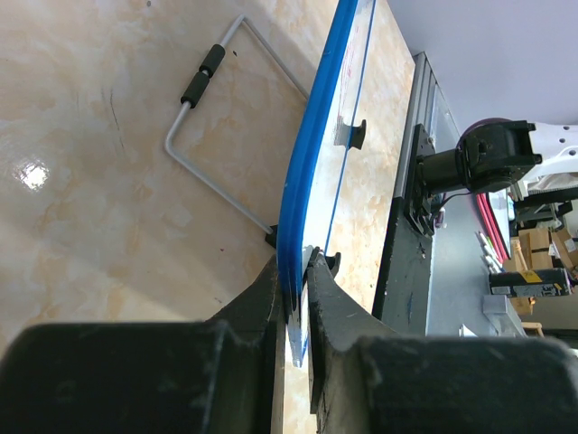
Q1. distance camera pixel x=442, y=172
Give it in inches. Leave out the unit.
A1. 20.2

Q2. Estimate the distance from the camera to pixel x=445, y=230. Give it in inches. Leave out the unit.
A2. 24.9

Q3. Depth check: which is nearer the camera, pixel x=445, y=294 or pixel x=22, y=37?
A3. pixel x=22, y=37

Q4. what depth is pixel x=11, y=272 at
Give it in inches. Leave out the unit.
A4. 5.8

Q5. Say which is more distant from the camera: pixel x=187, y=259 or pixel x=135, y=349.
A5. pixel x=187, y=259

Q6. Now find how far pixel x=22, y=37 is from pixel x=135, y=349. Give it in inches. Leave out the unit.
A6. 7.8

